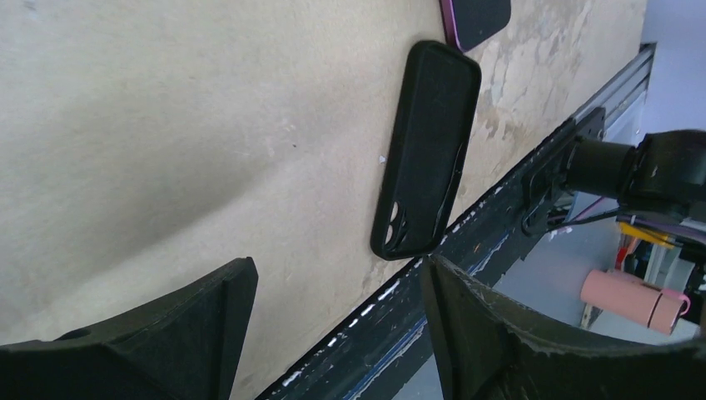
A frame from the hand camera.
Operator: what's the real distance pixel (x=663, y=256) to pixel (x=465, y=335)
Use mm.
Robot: 1426mm
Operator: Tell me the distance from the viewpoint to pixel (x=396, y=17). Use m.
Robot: 0.214m
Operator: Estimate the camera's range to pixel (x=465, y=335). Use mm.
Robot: 94mm
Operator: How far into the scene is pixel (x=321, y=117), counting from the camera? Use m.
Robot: 0.199m
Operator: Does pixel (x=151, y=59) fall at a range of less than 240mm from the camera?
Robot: Yes
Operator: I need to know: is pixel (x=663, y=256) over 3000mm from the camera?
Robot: No
